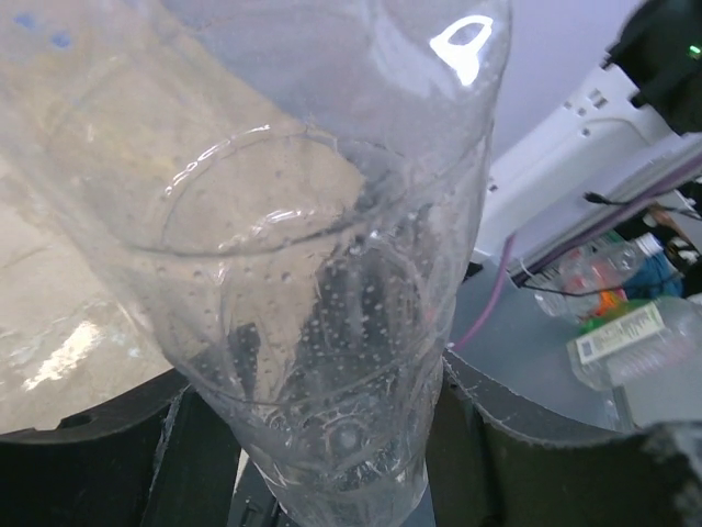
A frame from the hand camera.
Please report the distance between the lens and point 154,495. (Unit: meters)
It's roughly 0.069 meters from the lens.
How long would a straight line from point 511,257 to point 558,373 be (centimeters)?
21.6 centimeters or so.
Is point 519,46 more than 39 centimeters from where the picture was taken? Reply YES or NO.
YES
